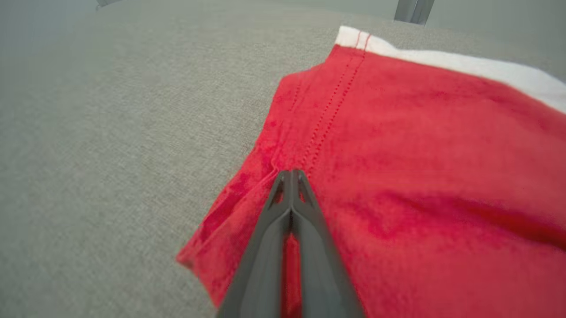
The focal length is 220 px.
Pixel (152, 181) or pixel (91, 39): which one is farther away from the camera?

pixel (91, 39)

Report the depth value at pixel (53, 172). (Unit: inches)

5.8 inches

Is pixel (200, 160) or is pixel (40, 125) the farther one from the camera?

pixel (40, 125)

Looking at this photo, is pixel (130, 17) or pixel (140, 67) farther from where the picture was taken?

pixel (130, 17)

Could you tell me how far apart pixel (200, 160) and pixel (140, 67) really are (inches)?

5.9 inches

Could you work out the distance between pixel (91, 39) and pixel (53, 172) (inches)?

8.8 inches

